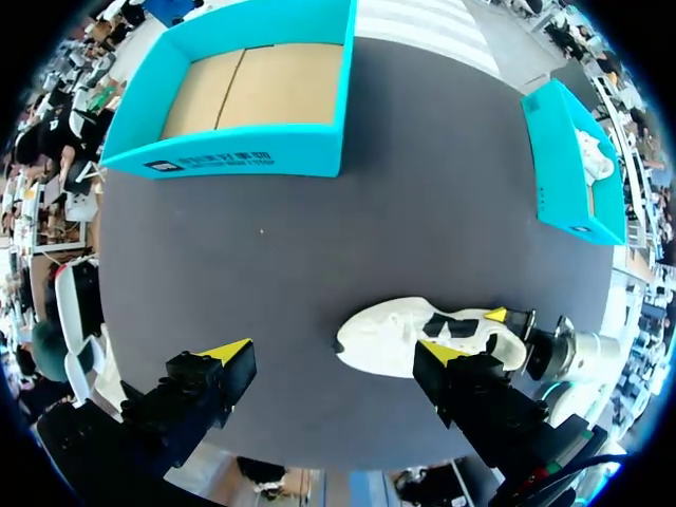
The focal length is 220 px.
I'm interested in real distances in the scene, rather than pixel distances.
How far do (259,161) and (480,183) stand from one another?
346 mm

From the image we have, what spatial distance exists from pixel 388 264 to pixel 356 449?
1.346 feet

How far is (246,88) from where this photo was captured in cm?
28.6

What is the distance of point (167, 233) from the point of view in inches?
12.41

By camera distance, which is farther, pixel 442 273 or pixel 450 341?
pixel 442 273

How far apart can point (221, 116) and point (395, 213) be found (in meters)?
0.338

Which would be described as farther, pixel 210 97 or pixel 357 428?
pixel 357 428

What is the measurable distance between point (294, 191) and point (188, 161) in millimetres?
161

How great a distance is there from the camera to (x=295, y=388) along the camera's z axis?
33.9cm

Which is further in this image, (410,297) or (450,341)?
(410,297)

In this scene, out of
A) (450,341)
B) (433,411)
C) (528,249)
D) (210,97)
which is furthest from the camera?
(433,411)

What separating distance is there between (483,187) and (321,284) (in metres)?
0.316

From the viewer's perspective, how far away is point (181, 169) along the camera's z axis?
26.1 centimetres

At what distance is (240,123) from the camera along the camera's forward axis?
11.55 inches

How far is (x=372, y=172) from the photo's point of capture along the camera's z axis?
1.010 feet

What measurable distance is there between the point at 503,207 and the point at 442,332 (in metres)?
0.253

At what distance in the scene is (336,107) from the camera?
0.546 ft

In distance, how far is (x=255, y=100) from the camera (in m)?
0.289

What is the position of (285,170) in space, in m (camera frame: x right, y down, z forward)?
(-0.070, -0.122, 0.288)

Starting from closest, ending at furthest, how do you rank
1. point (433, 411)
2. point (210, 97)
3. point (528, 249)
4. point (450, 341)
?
point (450, 341), point (210, 97), point (528, 249), point (433, 411)

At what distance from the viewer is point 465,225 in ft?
1.033

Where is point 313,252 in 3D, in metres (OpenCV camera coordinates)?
(-0.033, -0.008, 0.319)

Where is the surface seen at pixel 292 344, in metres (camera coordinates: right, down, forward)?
(-0.070, 0.136, 0.332)
